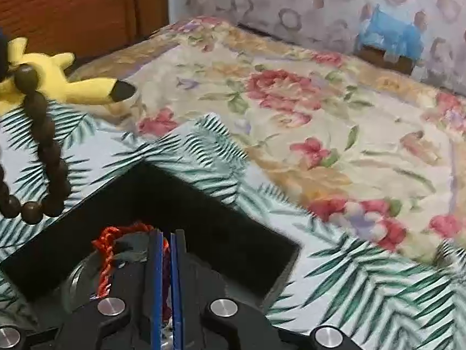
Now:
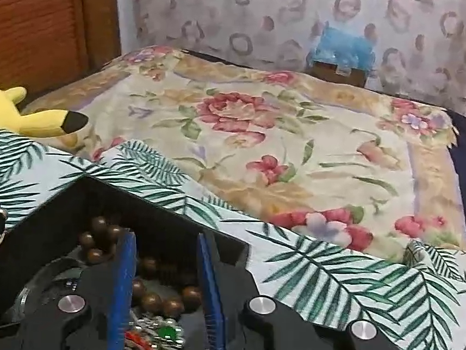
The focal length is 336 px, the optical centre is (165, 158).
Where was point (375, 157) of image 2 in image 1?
[416, 150]
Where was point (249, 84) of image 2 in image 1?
[297, 63]
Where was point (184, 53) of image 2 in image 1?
[233, 25]
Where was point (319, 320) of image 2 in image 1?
[352, 320]
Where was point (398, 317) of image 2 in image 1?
[424, 324]
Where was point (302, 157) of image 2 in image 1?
[346, 142]
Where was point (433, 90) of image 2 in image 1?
out of view
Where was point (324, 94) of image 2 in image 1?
[371, 80]
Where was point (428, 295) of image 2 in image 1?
[454, 305]
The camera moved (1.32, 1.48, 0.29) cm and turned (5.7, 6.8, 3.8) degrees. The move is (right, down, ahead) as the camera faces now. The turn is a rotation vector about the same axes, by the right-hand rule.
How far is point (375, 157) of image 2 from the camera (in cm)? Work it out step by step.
Same point in image 1: (416, 150)
Lens distortion: too large to triangulate
Depth by eye ≈ 78.8 cm
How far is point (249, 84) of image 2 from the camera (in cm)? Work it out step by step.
Same point in image 1: (297, 63)
Lens distortion: too large to triangulate
Depth by eye ≈ 120.0 cm
